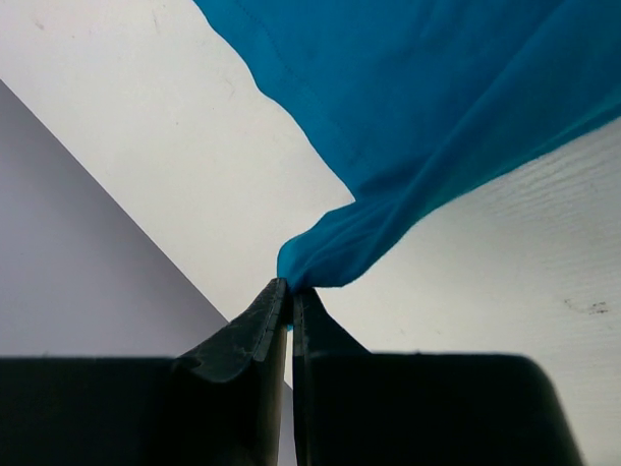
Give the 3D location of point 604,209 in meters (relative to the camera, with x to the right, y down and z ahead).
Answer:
(0.113, -0.009, 0.152)

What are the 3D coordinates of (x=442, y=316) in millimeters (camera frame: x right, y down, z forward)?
(76, 49, 229)

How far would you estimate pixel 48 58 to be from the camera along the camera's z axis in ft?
0.925

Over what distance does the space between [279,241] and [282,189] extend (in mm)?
44

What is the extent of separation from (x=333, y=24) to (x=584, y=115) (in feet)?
0.323

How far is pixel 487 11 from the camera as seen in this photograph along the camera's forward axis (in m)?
0.132

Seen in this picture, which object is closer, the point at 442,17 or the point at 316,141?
the point at 442,17

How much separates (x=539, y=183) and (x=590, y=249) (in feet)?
0.120

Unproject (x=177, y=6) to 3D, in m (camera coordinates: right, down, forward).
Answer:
(-0.067, -0.114, 0.200)

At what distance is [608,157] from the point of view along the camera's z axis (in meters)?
0.141

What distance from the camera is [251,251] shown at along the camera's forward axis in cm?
29.1

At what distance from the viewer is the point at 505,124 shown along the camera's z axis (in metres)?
0.147

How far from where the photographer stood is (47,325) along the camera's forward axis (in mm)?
338

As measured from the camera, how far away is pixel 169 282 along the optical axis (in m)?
0.409

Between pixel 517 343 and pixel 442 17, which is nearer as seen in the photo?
pixel 442 17

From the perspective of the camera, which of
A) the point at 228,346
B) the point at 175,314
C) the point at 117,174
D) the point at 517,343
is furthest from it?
the point at 175,314

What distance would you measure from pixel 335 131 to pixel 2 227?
0.325 m

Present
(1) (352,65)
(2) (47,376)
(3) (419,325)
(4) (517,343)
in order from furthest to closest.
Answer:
(3) (419,325)
(4) (517,343)
(1) (352,65)
(2) (47,376)

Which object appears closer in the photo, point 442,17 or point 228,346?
point 228,346

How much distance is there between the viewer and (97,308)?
366mm

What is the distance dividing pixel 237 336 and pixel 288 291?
40mm

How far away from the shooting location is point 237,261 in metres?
0.309
